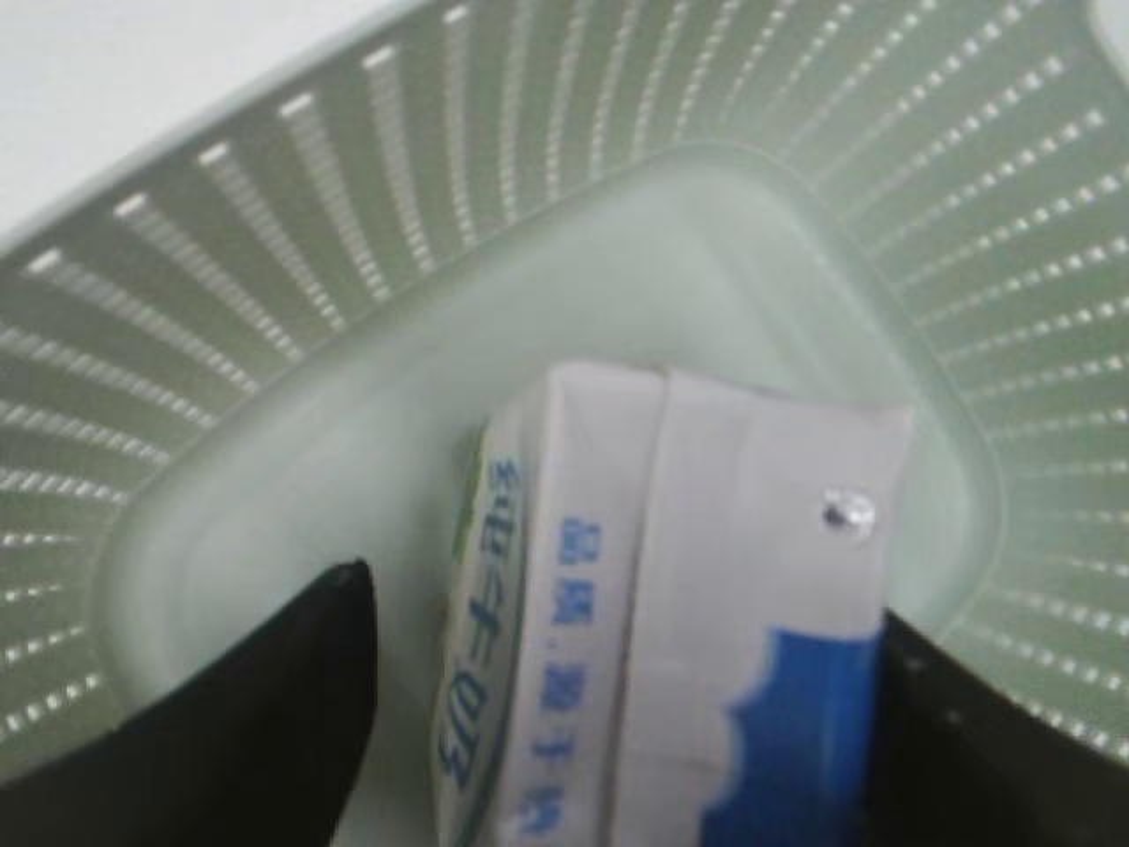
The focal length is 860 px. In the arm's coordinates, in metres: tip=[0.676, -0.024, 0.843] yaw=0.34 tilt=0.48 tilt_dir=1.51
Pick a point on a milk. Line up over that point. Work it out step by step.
Milk: at (671, 602)
Spot straight below the gripper: (585, 633)
Offset right in the picture ≈ -0.002 m
Offset up in the picture ≈ 0.010 m
Picture right, in the arm's axes = (cos(yaw), sin(yaw)) = (cos(0.34), sin(0.34)) = (0.943, 0.333)
Picture up, in the arm's axes = (-sin(yaw), cos(yaw)) = (-0.333, 0.943)
Move = offset right * picture right + offset up * picture up = -0.002 * (0.943, 0.333) + 0.010 * (-0.333, 0.943) = (-0.005, 0.009) m
Target = tip + move = (0.676, -0.024) + (-0.005, 0.009) = (0.671, -0.015) m
Distance to move = sqrt((-0.005)^2 + 0.009^2) = 0.010 m
Already lined up (within 0.02 m)? 0.010 < 0.02, so yes
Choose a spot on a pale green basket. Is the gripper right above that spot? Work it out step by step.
Pale green basket: at (267, 318)
Spot straight below the gripper: (585, 633)
Offset right in the picture ≈ -0.049 m
Offset up in the picture ≈ 0.049 m
Picture right, in the arm's axes = (cos(yaw), sin(yaw)) = (cos(0.34), sin(0.34)) = (0.943, 0.333)
Picture up, in the arm's axes = (-sin(yaw), cos(yaw)) = (-0.333, 0.943)
Move = offset right * picture right + offset up * picture up = -0.049 * (0.943, 0.333) + 0.049 * (-0.333, 0.943) = (-0.063, 0.030) m
Target = tip + move = (0.676, -0.024) + (-0.063, 0.030) = (0.613, 0.006) m
Distance to move = sqrt((-0.063)^2 + 0.030^2) = 0.070 m
Lined up (within 0.02 m)? 0.070 >= 0.02, so no
